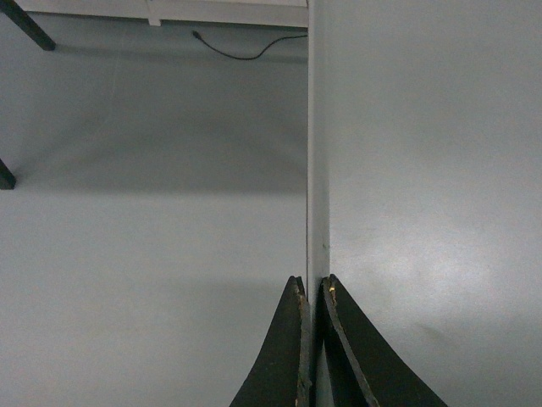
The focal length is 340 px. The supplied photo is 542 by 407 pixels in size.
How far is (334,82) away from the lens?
0.132 m

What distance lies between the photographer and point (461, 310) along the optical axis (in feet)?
0.355

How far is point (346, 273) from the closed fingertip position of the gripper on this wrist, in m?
0.014

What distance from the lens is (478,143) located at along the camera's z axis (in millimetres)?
129

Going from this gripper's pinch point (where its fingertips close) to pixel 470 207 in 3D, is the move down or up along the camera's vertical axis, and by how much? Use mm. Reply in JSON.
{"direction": "up", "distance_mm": 24}

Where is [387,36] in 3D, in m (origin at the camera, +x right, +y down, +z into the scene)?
(0.044, -0.071, 0.138)

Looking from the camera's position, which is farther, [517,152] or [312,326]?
[517,152]

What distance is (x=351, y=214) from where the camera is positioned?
0.112 m

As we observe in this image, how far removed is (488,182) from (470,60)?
0.053 meters

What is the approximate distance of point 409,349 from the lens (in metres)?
0.103

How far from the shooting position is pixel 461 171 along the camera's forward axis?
12.4 centimetres

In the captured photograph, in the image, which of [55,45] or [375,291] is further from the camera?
[55,45]

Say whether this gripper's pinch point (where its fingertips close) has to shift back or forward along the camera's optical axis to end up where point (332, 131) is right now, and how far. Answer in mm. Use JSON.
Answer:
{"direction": "forward", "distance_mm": 25}

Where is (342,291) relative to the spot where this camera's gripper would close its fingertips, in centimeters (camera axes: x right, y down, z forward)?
(0.7, -0.2, -1.3)

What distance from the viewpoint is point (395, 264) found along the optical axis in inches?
4.29

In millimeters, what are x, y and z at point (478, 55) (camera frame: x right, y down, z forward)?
(81, -64, 140)

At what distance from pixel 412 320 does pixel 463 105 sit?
0.085 metres

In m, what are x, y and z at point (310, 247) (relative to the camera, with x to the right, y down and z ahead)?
(0.008, 0.009, 0.085)

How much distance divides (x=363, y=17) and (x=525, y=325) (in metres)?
0.127

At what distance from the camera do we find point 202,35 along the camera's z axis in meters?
1.308

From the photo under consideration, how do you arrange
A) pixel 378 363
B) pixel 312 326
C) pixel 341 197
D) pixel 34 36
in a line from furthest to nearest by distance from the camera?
pixel 34 36 → pixel 341 197 → pixel 312 326 → pixel 378 363

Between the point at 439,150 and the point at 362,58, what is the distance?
47 mm

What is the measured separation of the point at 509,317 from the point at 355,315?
6.5 centimetres

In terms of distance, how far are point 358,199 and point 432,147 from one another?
0.037 metres

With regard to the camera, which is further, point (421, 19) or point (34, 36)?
point (34, 36)

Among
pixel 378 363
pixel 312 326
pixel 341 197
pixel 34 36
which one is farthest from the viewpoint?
pixel 34 36

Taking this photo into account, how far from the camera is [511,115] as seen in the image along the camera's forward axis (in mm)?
134
